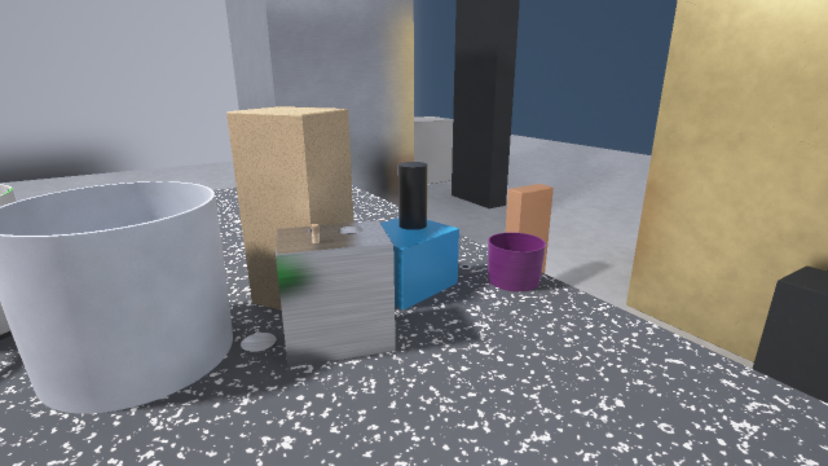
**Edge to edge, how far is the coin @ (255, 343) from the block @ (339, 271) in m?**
0.007 meters.

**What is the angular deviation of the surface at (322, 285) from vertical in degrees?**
0 deg.

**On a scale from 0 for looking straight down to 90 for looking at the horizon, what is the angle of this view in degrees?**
71 deg.

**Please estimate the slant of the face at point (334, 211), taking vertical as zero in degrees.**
0 deg.

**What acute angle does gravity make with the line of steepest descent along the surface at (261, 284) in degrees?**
0 deg.

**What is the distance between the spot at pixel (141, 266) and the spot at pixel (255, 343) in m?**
0.091 meters.

